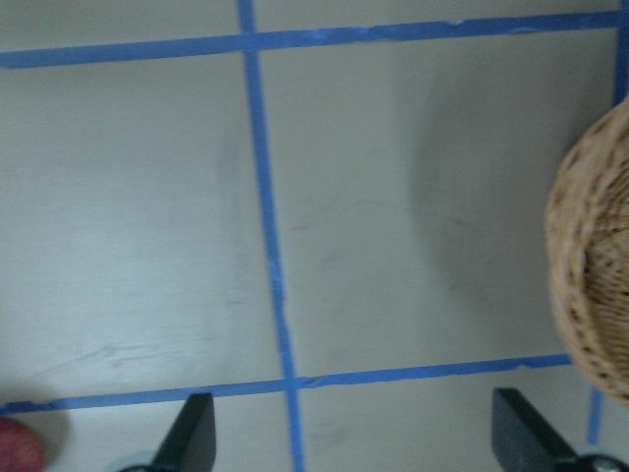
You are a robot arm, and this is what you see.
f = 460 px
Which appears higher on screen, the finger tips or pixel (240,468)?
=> The finger tips
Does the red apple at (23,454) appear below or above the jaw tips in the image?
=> Below
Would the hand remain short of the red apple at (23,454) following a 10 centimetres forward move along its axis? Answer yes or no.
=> Yes
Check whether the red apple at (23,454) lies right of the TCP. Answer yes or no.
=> No
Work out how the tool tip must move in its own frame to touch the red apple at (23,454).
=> Left 22.7 centimetres, down 12.1 centimetres, forward 15.8 centimetres
